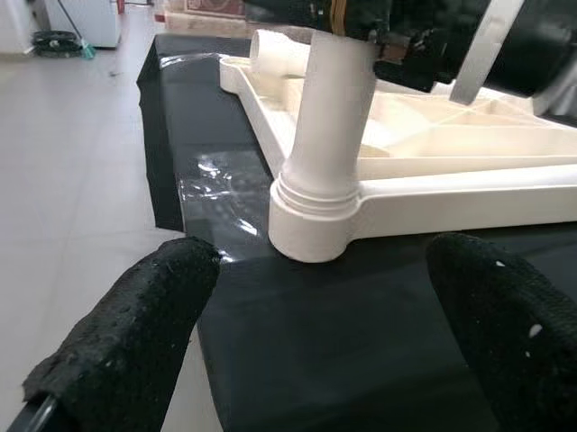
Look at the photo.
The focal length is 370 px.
### Relative to the camera, is the socket seen at column 310, row 225 nearer than the surface at column 162, row 335? Yes or no?
no

### Relative to the camera, is the surface at column 384, row 248 nearer than the surface at column 499, row 256? Yes or no?
no

### Relative to the camera, is the surface at column 362, row 373 nearer than the surface at column 451, row 296? Yes or no?
no

### Relative to the camera, is the surface at column 169, row 348 nearer than the surface at column 416, row 394? Yes or no?
yes

### Let me check the distance from the surface at column 169, row 348 to the surface at column 499, row 256. Give it in centimeters. Digits only.
7.2

### distance from the surface at column 416, row 394 to the socket seen at column 310, row 225? Give it in centimeters. Digits only.
10.9

